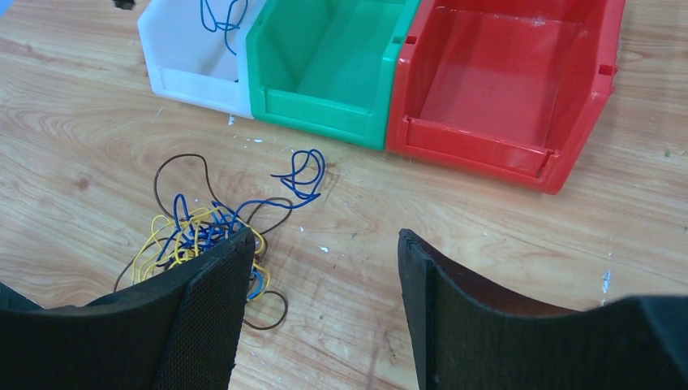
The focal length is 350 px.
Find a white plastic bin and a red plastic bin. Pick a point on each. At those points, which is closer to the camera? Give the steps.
White plastic bin: pixel (192, 56), depth ≈ 36.1 cm
Red plastic bin: pixel (507, 62), depth ≈ 29.4 cm
Comparison: 29.4 < 36.1
Closer to the camera: red plastic bin
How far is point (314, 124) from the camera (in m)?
0.279
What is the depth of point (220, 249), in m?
0.115
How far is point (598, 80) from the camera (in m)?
0.191
